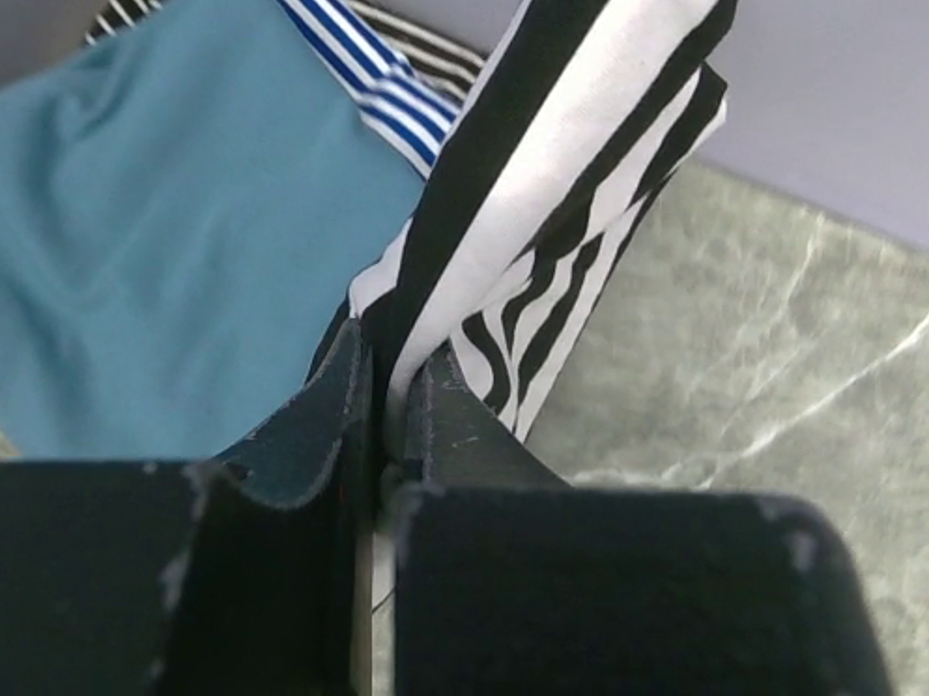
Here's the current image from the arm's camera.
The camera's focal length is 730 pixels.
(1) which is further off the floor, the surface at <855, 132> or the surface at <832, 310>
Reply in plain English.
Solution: The one that's higher is the surface at <855, 132>.
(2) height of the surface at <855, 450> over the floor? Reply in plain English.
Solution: Measured up from the floor, the surface at <855, 450> is at 0.0 cm.
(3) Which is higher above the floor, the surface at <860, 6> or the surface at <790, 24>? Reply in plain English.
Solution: The one that's higher is the surface at <860, 6>.
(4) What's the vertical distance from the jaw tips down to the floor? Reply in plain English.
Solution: The fingertips are 20.0 cm off the floor.
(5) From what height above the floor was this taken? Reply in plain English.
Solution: The lens's height over the floor is 35.1 cm.
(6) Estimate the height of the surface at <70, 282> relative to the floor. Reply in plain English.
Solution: Relative to the floor, the height of the surface at <70, 282> is 8.6 cm.
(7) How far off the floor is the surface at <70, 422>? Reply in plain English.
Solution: The surface at <70, 422> is 8.2 cm above the floor.
